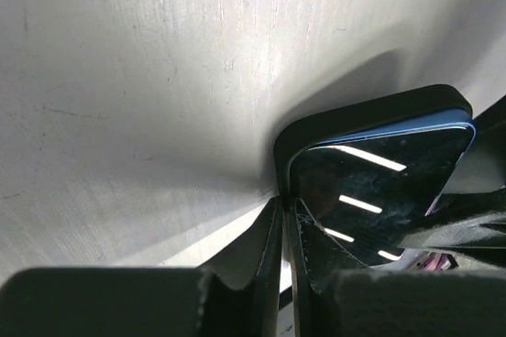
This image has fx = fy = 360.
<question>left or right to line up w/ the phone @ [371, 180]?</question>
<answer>To center on the phone @ [371, 180], the arm must translate right.</answer>
